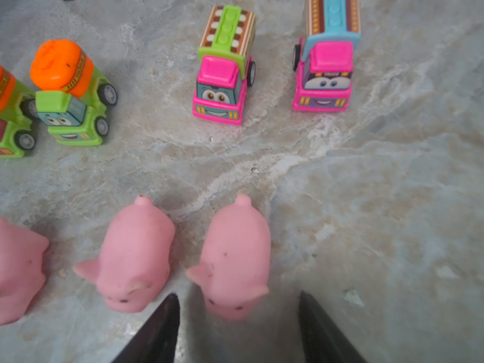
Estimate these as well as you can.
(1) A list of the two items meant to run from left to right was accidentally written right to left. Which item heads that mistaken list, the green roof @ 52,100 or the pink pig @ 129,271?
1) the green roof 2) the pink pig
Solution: 2
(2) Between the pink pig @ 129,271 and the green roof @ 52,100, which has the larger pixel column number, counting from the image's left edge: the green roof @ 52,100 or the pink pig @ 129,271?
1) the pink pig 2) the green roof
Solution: 1
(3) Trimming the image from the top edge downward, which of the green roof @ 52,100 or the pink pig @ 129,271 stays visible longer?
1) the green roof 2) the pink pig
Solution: 2
